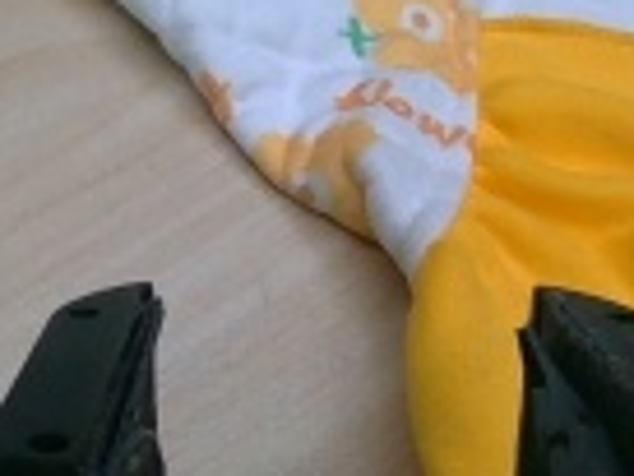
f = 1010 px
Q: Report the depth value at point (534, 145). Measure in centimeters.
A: about 16.9cm
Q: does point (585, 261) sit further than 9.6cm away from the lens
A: yep
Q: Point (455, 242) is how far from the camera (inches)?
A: about 5.9in
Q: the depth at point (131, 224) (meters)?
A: about 0.151m
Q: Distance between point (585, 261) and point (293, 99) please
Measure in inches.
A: about 2.1in
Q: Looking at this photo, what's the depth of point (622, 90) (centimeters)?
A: about 17.9cm
